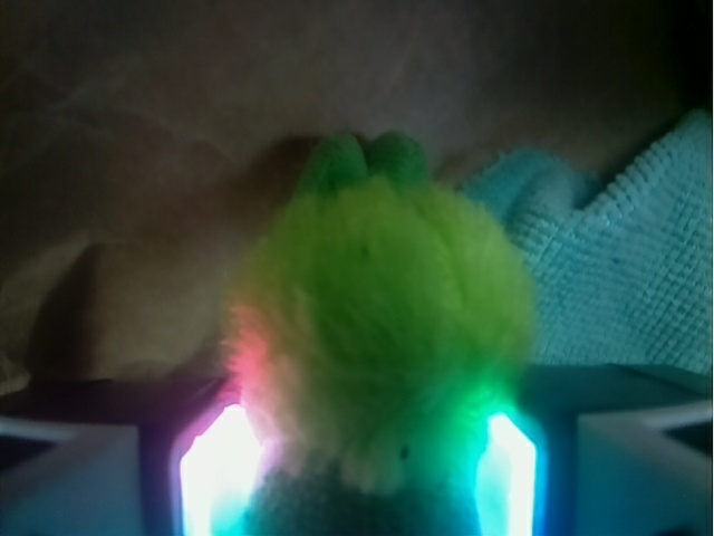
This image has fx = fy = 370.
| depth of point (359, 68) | 9.4cm |
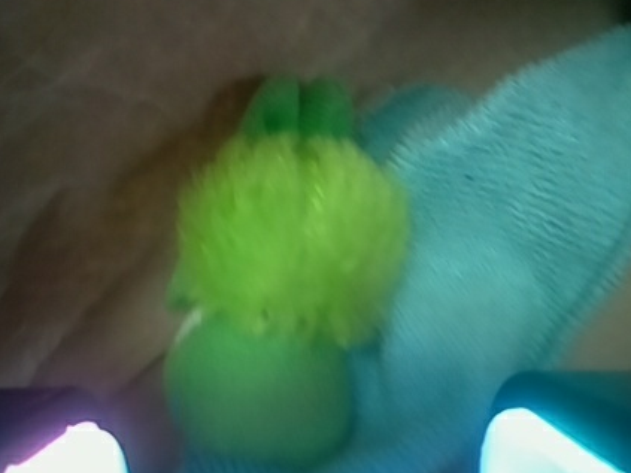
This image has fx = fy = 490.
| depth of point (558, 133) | 10.8cm |
